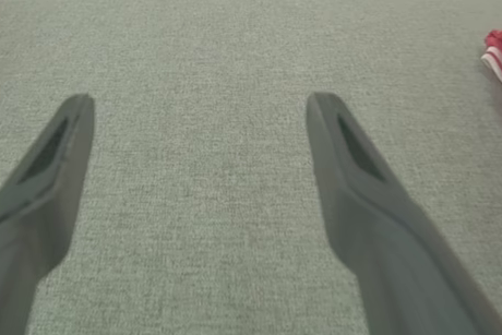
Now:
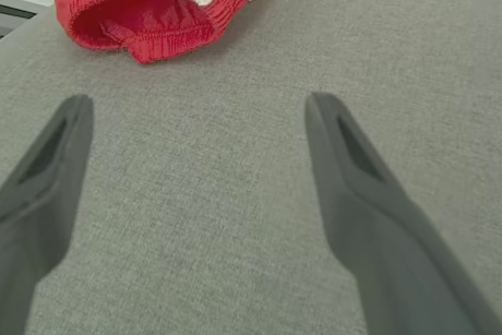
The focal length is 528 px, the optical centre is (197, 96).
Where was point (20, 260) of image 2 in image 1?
on the gripper
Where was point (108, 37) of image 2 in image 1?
out of view
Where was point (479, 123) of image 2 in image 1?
[125, 229]
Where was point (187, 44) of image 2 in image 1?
out of view
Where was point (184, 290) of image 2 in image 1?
out of view
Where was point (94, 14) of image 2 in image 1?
out of view
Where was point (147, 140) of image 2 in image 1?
out of view
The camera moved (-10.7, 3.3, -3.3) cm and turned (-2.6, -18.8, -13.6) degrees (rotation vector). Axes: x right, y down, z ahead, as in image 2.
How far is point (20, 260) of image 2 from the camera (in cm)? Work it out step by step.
In image 1: it moves with the camera, so can't triangulate
Estimated depth ≈ 7.4 cm
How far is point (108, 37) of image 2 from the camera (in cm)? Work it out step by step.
In image 1: out of view, so can't triangulate
Estimated depth ≈ 32.7 cm
